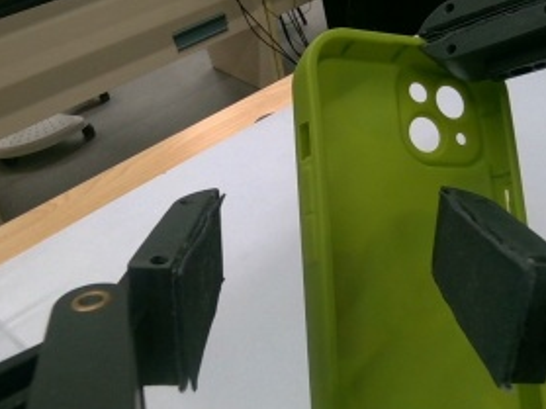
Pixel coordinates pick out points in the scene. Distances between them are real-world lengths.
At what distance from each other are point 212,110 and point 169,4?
0.518 m

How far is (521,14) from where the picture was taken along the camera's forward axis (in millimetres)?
114

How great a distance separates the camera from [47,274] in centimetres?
36.1

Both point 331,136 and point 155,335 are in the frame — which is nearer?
point 155,335

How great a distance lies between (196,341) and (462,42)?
11.2 cm

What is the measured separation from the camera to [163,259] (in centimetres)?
7.4

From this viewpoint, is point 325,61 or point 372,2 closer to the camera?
point 325,61

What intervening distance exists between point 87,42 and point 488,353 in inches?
57.47

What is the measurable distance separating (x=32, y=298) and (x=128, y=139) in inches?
60.07

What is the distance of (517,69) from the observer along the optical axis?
124 mm

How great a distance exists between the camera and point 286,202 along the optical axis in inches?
14.56

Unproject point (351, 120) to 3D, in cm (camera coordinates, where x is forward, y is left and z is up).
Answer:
(13.1, -2.4, 2.6)

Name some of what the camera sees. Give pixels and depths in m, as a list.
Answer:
- green phone case [380,284]: 0.126 m

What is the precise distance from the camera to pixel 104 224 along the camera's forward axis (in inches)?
15.54

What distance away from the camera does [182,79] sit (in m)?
2.105

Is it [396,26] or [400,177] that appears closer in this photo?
[400,177]

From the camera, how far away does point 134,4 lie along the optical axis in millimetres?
1317

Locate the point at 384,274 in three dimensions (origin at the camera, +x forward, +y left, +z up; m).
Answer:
(0.127, -0.033, -0.021)
